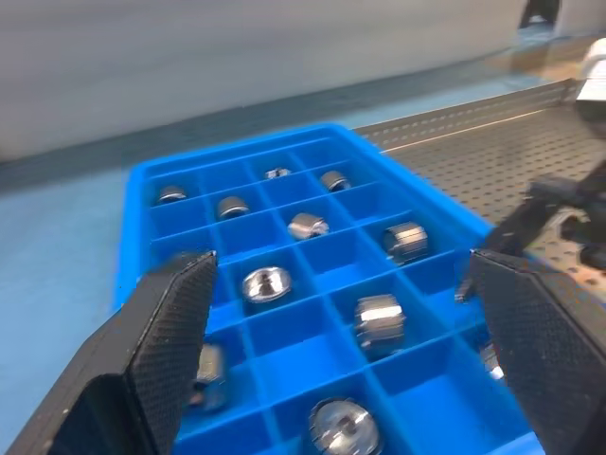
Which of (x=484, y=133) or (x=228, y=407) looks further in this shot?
(x=484, y=133)

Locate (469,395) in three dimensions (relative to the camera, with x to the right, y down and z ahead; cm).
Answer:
(8.4, 8.3, 18.7)

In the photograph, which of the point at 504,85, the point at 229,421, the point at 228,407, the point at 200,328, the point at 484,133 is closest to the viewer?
the point at 200,328

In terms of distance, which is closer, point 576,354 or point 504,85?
point 576,354

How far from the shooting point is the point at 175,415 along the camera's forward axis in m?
0.07

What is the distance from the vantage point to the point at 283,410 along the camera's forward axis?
0.17 meters

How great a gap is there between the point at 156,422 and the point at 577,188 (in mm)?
200

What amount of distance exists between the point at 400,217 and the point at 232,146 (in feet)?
0.67

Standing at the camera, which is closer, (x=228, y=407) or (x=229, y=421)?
(x=229, y=421)

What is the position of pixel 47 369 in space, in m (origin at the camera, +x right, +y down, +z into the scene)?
(-0.173, 0.093, 0.247)

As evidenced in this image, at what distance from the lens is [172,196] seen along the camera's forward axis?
36.2 cm

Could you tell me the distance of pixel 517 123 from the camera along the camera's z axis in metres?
0.53

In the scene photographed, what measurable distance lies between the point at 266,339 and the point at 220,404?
0.144ft

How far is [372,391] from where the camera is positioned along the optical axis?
0.18m

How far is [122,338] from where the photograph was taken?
64 mm

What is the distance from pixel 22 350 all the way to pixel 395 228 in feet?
0.94

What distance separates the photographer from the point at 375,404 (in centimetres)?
17.4

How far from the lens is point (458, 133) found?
51.7 cm

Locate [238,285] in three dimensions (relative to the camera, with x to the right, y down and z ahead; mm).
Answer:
(-45, 37, 257)

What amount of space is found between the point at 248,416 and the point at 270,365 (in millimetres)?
50

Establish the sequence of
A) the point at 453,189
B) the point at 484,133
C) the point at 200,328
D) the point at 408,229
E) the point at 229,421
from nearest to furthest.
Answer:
the point at 200,328 < the point at 229,421 < the point at 408,229 < the point at 453,189 < the point at 484,133

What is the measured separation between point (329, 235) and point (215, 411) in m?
0.14

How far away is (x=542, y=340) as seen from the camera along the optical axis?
0.07 metres
